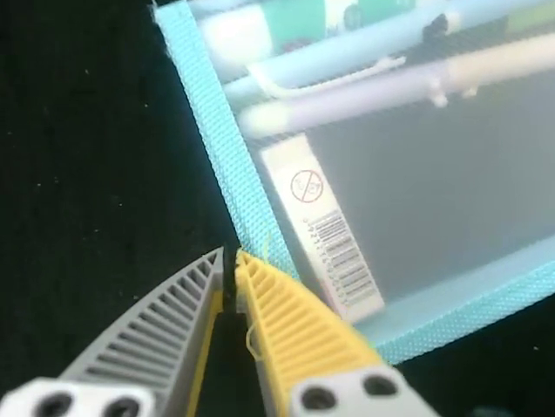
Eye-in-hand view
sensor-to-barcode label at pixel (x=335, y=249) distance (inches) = 5.8
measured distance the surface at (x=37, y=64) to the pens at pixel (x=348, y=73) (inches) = 5.7
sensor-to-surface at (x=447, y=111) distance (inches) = 6.2
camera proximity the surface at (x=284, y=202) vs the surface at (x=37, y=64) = surface at (x=284, y=202)
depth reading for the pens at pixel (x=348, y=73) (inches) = 6.2
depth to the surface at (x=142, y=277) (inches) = 6.4
